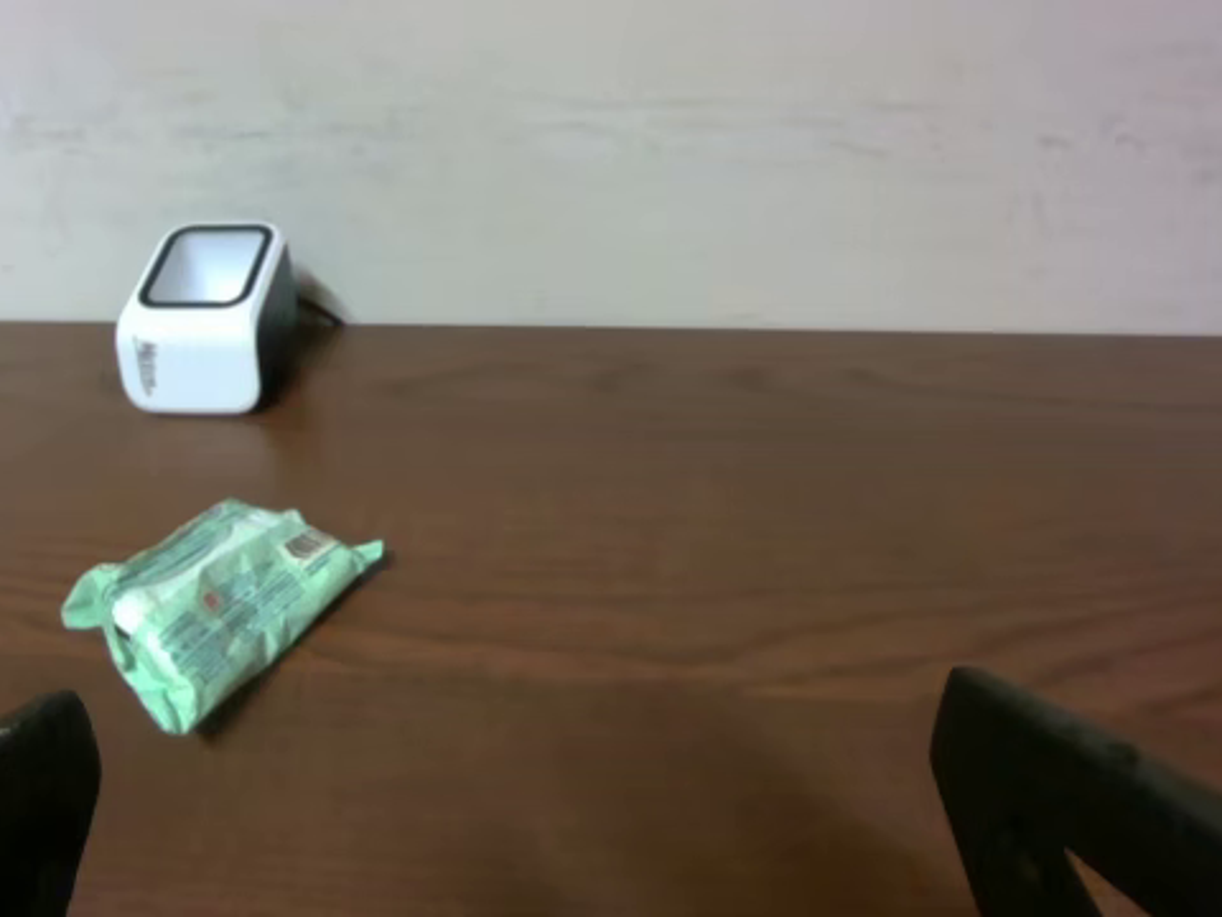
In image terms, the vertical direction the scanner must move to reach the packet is down.
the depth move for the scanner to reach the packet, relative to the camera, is closer
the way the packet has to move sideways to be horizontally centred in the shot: right.
